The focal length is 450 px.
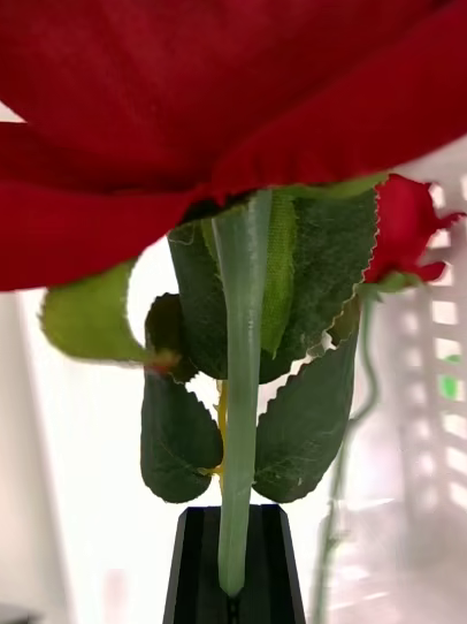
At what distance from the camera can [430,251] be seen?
29.7 centimetres

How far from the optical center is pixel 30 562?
28.8 centimetres

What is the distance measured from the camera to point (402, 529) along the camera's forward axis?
1.074 feet

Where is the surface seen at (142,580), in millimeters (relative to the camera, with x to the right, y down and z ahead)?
(-59, 174, 296)

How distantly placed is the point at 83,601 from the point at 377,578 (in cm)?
19.8

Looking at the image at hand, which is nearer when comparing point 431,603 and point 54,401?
point 54,401

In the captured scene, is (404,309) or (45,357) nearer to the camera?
(45,357)

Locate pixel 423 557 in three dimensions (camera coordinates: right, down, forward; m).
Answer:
(0.135, 0.174, 0.328)

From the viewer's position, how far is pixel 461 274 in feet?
0.918

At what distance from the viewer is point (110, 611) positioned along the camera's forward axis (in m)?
0.289

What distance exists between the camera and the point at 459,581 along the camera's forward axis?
312mm

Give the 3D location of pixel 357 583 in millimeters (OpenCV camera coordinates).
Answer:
(86, 188, 321)

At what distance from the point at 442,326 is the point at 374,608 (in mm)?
195

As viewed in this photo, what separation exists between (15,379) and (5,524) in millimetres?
92

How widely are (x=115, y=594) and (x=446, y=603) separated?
215 mm

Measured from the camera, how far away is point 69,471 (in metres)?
0.255

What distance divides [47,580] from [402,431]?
0.256 metres

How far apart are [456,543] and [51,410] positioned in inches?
11.21

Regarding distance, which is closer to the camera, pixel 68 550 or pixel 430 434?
pixel 68 550

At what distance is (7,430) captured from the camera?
0.280 metres

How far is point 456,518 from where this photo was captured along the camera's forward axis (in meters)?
0.319
